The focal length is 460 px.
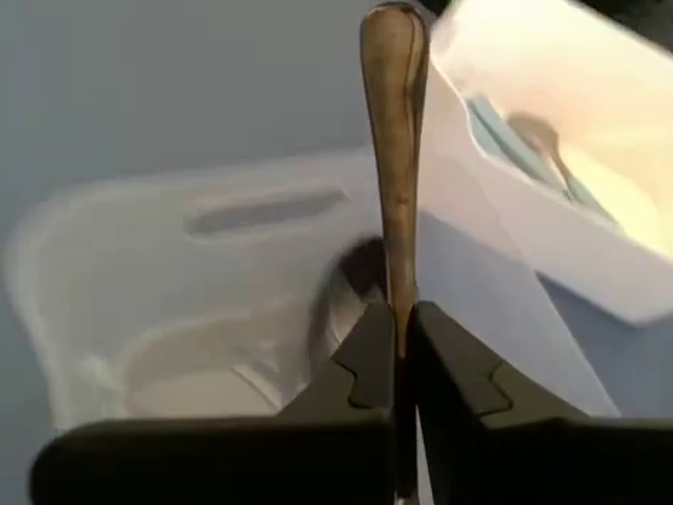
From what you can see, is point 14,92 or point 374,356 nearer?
point 374,356

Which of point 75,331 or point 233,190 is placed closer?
point 75,331

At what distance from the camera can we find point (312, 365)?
196 mm

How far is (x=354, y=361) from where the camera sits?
77 mm

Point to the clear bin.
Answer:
(182, 301)

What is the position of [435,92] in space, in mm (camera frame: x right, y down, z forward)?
(48, -77, 222)

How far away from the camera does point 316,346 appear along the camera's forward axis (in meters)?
0.201

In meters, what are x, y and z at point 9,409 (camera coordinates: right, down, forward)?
(-0.115, 0.055, 0.169)

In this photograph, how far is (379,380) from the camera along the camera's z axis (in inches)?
2.74

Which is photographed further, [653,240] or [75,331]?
[653,240]

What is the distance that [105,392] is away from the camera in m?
0.177

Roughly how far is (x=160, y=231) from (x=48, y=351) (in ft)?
0.218

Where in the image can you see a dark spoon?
(393, 155)

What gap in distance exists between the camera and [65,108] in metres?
0.248

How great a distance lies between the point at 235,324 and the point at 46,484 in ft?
0.538

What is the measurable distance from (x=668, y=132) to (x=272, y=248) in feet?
0.842

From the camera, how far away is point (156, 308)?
199 millimetres

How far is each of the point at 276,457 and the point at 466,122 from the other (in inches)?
8.02

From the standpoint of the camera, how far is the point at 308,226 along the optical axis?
0.237 meters
